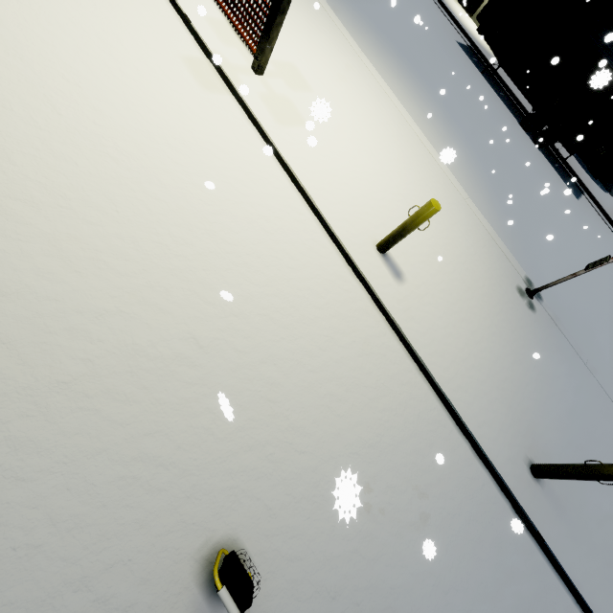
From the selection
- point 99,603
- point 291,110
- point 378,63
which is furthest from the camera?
point 378,63

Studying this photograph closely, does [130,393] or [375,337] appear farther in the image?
[375,337]

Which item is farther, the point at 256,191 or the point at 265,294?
the point at 256,191

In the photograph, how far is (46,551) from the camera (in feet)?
6.93

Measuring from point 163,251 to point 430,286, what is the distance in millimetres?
4360

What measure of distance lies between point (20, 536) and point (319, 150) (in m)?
5.96

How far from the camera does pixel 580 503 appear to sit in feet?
16.8

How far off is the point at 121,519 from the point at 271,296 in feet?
8.36

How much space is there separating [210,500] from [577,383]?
804 centimetres

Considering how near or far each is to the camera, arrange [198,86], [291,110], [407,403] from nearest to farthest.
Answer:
[407,403] < [198,86] < [291,110]

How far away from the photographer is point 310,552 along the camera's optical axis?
9.60 ft

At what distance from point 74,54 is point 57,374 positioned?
4.11m

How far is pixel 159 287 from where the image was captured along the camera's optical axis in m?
3.23

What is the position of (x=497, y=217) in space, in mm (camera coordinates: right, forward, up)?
(5791, 9289, 2685)

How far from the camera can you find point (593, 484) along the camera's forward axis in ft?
18.2

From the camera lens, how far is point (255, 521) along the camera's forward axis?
9.22ft

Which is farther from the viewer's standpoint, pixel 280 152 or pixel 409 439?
pixel 280 152

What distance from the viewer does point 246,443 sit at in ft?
9.97

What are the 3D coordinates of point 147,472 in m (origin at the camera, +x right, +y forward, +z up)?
(-1.32, 2.56, -1.39)

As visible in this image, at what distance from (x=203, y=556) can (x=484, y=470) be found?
13.2 feet

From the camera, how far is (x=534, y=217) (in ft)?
36.7

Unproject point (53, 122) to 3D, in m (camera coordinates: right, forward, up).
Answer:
(-2.80, 3.39, 2.04)

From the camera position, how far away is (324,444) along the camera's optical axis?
11.3ft
